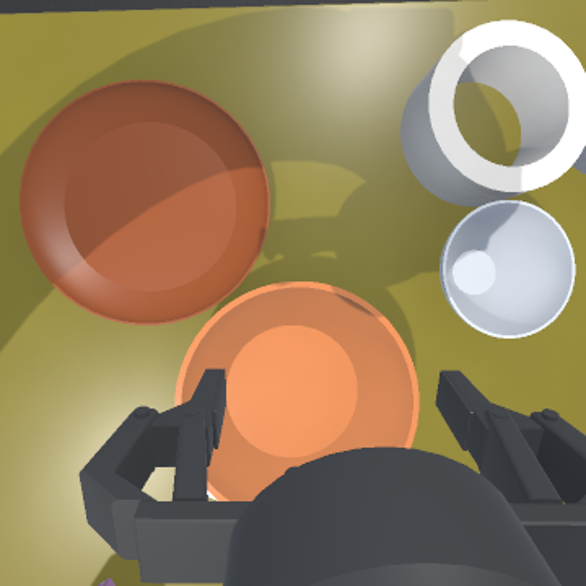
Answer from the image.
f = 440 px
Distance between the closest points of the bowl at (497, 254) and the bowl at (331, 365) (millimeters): 38 millimeters
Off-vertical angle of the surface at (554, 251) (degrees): 21 deg
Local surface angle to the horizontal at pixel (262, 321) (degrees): 51 deg
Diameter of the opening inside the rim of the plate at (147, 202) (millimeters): 158 millimeters
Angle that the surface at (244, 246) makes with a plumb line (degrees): 60 deg
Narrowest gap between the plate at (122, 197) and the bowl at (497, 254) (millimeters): 113 millimeters
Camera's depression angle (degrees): 83 deg
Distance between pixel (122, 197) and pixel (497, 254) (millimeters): 267 millimeters
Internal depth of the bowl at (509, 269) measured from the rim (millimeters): 43 millimeters
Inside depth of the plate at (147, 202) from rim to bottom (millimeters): 14 millimeters
